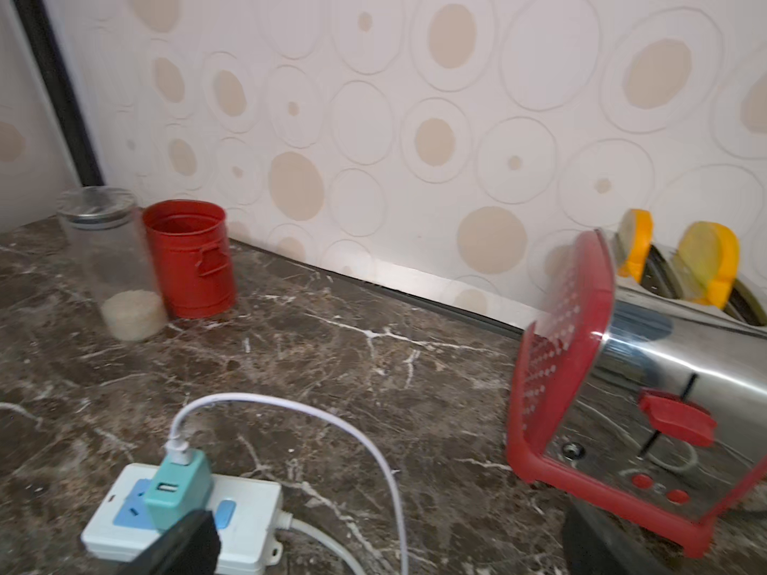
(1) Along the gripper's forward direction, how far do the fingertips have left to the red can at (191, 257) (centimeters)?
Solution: 35cm
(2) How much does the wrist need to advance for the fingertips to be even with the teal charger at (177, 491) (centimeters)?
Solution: 10cm
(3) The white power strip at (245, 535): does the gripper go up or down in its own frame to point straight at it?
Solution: Down
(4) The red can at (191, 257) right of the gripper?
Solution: No
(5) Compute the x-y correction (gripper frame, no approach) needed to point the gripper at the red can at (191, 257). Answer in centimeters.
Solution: Left 24cm; down 4cm
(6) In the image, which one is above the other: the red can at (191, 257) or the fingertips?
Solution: The red can at (191, 257)
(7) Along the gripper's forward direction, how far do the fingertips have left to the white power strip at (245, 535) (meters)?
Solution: 0.11m
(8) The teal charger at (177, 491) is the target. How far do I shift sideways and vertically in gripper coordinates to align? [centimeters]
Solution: Left 14cm; down 11cm
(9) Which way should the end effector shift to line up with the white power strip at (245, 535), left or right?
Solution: Left
